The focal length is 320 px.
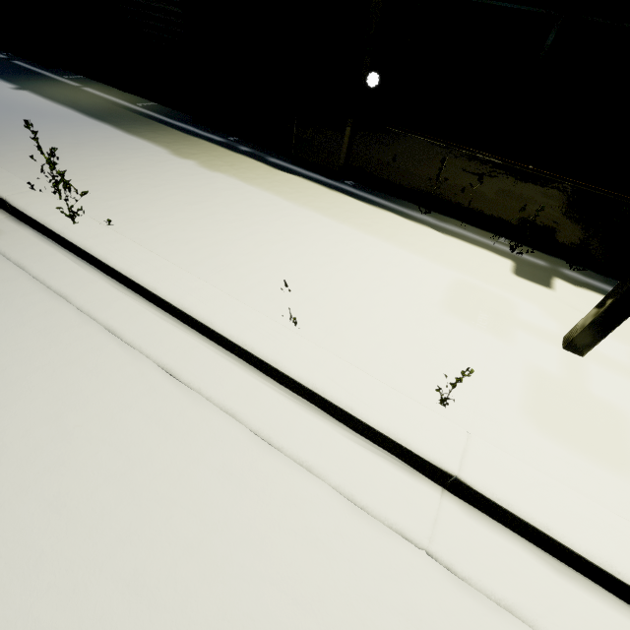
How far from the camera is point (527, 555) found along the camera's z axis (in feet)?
6.13

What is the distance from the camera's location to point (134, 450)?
2018 millimetres

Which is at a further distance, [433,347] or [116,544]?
[433,347]

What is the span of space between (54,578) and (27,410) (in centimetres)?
106

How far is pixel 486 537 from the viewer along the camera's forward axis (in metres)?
1.91

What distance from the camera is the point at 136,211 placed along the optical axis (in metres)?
3.59

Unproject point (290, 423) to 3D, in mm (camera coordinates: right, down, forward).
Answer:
(-170, 769, 2227)

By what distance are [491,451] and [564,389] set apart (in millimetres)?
1110

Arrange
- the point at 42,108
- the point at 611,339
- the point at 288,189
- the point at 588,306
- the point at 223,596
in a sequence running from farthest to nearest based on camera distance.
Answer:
the point at 42,108 → the point at 288,189 → the point at 588,306 → the point at 611,339 → the point at 223,596

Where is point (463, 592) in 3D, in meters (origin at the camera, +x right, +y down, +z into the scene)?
(0.83, 1.56, 1.77)

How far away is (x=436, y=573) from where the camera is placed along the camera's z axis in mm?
1801

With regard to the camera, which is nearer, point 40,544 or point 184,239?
point 40,544

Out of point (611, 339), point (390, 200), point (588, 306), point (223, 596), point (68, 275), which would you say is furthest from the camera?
point (390, 200)

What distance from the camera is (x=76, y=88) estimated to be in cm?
694

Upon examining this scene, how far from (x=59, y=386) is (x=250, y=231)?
7.62 ft

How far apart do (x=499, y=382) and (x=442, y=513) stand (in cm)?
116

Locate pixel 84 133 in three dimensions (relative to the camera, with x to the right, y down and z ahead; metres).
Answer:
(-3.72, -2.93, 5.08)

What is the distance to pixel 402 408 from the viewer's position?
2.22 m

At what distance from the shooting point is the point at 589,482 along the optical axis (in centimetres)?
206

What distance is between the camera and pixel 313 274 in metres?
3.26

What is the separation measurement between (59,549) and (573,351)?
4.10 meters

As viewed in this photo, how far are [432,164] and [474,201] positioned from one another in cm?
82

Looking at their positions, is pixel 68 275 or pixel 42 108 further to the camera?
pixel 42 108
